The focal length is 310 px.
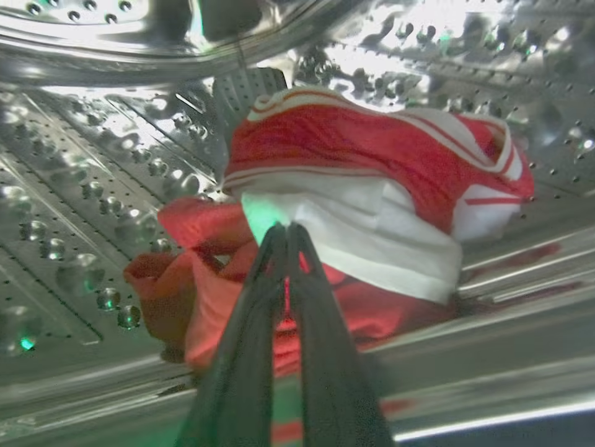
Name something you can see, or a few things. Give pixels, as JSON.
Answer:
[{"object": "white panel", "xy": [375, 236]}]

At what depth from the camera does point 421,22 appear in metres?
0.261

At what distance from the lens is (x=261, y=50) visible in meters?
0.297

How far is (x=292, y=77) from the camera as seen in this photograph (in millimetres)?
294

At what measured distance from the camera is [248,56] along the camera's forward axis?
11.64 inches

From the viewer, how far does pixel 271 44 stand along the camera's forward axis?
29.7 cm
